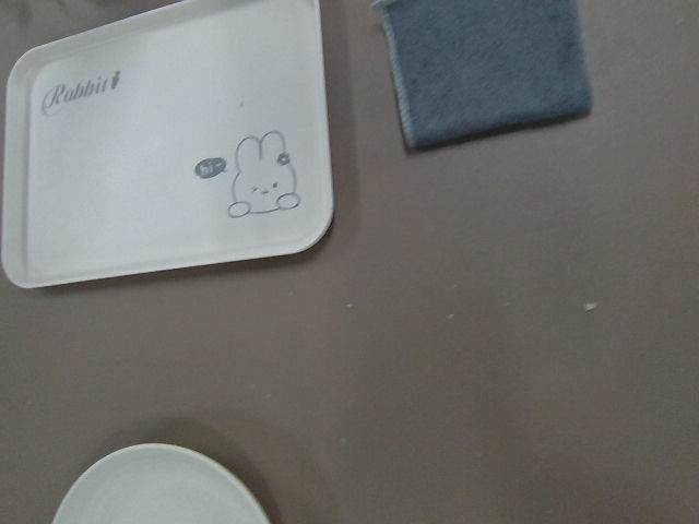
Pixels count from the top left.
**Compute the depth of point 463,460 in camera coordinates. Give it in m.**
0.32 meters

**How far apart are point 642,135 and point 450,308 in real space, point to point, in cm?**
16 centimeters

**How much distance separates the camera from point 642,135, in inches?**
12 inches

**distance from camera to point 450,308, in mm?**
338 millimeters

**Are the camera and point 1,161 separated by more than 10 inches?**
yep

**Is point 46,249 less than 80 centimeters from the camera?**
yep

